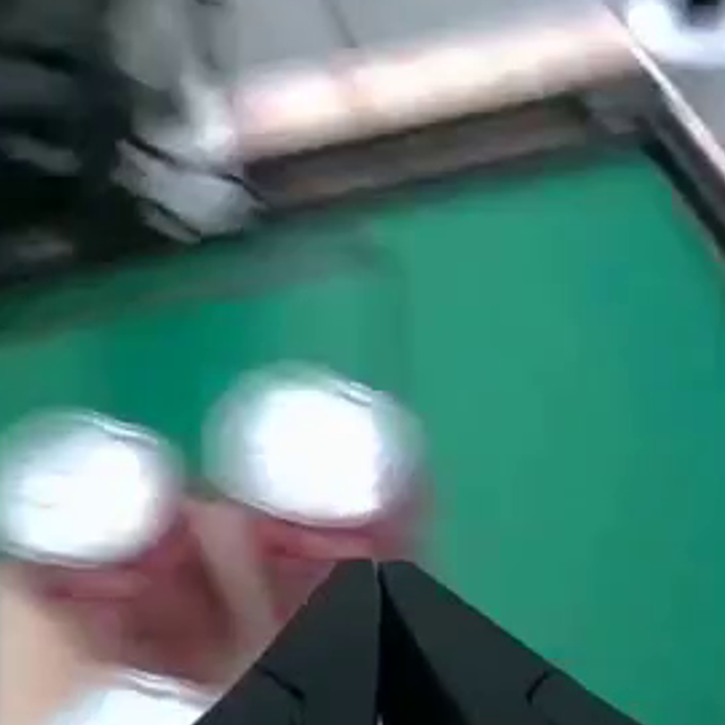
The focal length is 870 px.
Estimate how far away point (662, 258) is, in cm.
52.7
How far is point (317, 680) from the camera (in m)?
0.07
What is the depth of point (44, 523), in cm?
26.8
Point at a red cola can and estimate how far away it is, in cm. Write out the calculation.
Pixel: (81, 509)
Opposite edges: (56, 607), (182, 483)
Span in the image = √((182 - 56)² + (607 - 483)²) = 177 px
Physical span ≈ 5.5 cm
Depth = focal length · physical span / span in the image = 870 · 5.5 / 177 = 27.0 cm
